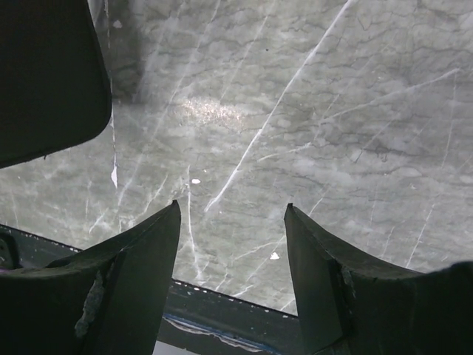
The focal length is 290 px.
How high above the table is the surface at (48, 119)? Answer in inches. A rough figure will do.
About 3 in.
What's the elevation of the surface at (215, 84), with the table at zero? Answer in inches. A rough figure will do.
About 0 in.
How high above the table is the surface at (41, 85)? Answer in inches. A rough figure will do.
About 3 in.
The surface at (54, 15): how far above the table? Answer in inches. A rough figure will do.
About 2 in.
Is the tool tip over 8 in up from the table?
No.
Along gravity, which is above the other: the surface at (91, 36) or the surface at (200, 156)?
The surface at (91, 36).
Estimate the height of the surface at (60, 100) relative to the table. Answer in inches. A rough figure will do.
About 3 in.
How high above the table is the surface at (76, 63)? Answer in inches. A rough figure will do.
About 2 in.
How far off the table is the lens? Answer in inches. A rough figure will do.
About 9 in.
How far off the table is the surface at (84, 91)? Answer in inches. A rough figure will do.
About 2 in.
